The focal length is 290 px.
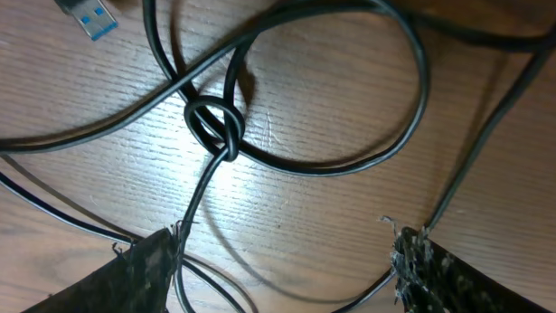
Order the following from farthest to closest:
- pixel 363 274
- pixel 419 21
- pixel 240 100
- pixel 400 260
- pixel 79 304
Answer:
pixel 363 274 → pixel 240 100 → pixel 419 21 → pixel 400 260 → pixel 79 304

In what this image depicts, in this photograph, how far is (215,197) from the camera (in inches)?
7.06

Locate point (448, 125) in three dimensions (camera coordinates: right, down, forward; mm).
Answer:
(89, -16, 151)

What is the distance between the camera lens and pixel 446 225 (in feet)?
0.624

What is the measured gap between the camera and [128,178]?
0.564 ft

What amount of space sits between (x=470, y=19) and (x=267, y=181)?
0.125 metres

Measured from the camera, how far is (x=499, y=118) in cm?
14.4

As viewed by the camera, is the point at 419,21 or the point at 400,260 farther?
the point at 419,21

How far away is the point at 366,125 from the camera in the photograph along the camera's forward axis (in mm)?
151

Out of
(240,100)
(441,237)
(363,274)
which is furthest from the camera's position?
(363,274)

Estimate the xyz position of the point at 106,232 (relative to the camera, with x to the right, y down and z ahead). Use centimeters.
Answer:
(-11.2, 5.0, 19.1)

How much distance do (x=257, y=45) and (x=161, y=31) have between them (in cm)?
4.2

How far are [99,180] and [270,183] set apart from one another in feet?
0.332

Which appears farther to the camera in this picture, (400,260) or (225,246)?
(225,246)

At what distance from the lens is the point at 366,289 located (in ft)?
0.752

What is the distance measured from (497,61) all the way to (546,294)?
0.213 m

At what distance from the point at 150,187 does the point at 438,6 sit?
174 mm

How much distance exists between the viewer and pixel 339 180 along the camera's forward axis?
0.171m

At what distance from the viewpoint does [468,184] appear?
171 millimetres

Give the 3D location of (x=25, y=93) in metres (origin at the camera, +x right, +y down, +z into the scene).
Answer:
(-0.124, -0.031, 0.143)

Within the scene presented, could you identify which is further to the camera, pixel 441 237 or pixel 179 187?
pixel 441 237

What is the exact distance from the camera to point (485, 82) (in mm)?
138

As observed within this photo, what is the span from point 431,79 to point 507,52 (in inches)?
1.29
